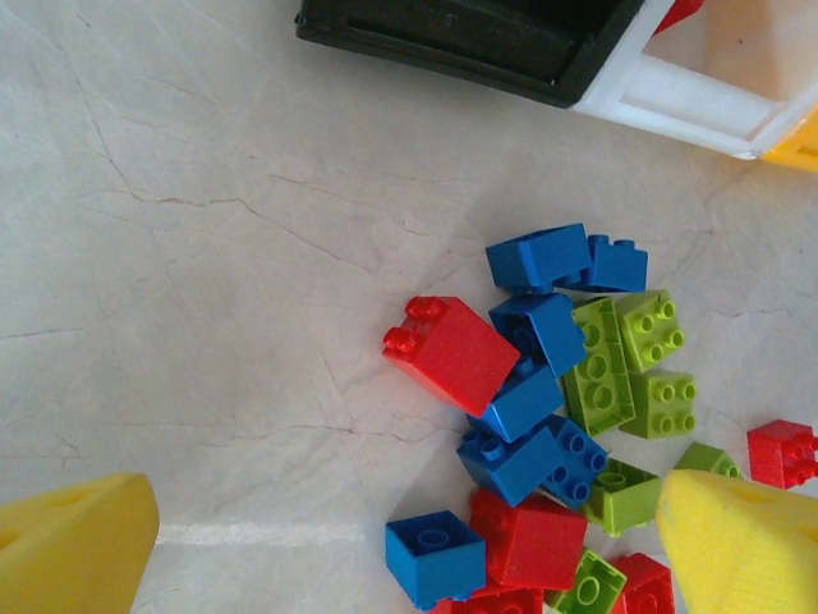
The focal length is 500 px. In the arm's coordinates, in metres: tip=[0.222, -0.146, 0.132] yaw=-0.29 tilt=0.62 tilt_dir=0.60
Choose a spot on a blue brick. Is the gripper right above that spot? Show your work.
Blue brick: pixel (436, 555)
Spot straight below the gripper: (282, 403)
Gap right in the image ≈ 0.051 m
Gap up in the image ≈ -0.057 m
Image right, in the arm's axes = (cos(yaw), sin(yaw)) = (cos(-0.29), sin(-0.29)) = (0.958, -0.286)
Image up, in the arm's axes = (-sin(yaw), cos(yaw)) = (0.286, 0.958)
Move = gap right · image right + gap up · image up = 0.051 · (0.958, -0.286) + (-0.057) · (0.286, 0.958) = (0.033, -0.069) m
Target = tip + move = (0.222, -0.146) + (0.033, -0.069) = (0.255, -0.215) m
Length of the move = √(0.033² + (-0.069)²) = 0.076 m
Lined up (within 0.02 m)? 0.076 ≥ 0.02, so no
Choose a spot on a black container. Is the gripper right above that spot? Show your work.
Black container: pixel (543, 50)
Spot straight below the gripper: (282, 403)
Gap right in the image ≈ 0.093 m
Gap up in the image ≈ 0.138 m
Image right, in the arm's axes = (cos(yaw), sin(yaw)) = (cos(-0.29), sin(-0.29)) = (0.958, -0.286)
Image up, in the arm's axes = (-sin(yaw), cos(yaw)) = (0.286, 0.958)
Move = gap right · image right + gap up · image up = 0.093 · (0.958, -0.286) + 0.138 · (0.286, 0.958) = (0.129, 0.106) m
Target = tip + move = (0.222, -0.146) + (0.129, 0.106) = (0.351, -0.040) m
Length of the move = √(0.129² + 0.106²) = 0.167 m
Lined up (within 0.02 m)? 0.167 ≥ 0.02, so no
